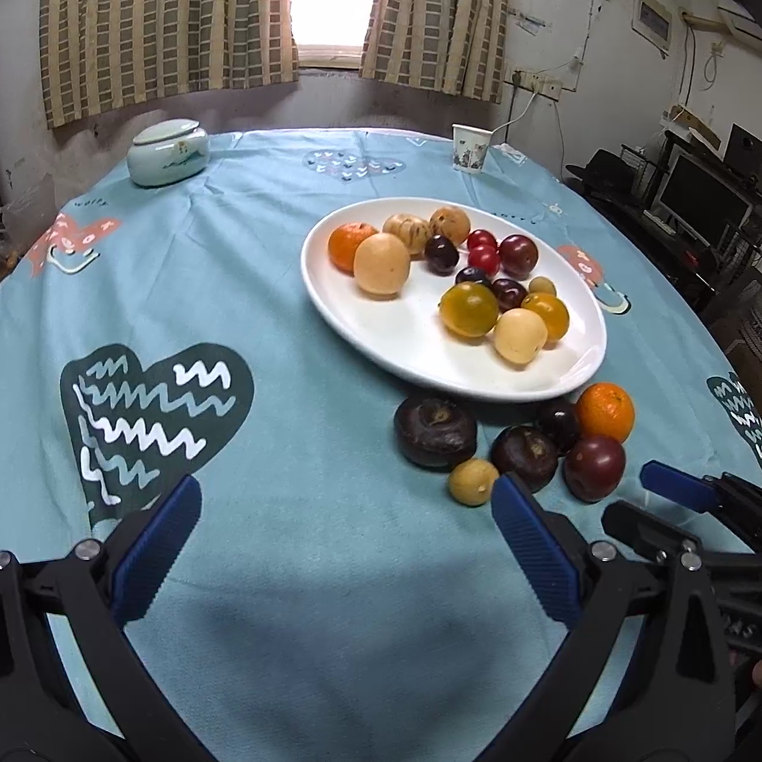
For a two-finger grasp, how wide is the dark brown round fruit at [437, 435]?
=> ~0.045 metres.
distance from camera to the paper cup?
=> ~0.494 metres.
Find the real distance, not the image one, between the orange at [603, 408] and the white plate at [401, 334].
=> ~0.148 metres.
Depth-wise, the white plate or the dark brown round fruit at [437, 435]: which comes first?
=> The dark brown round fruit.
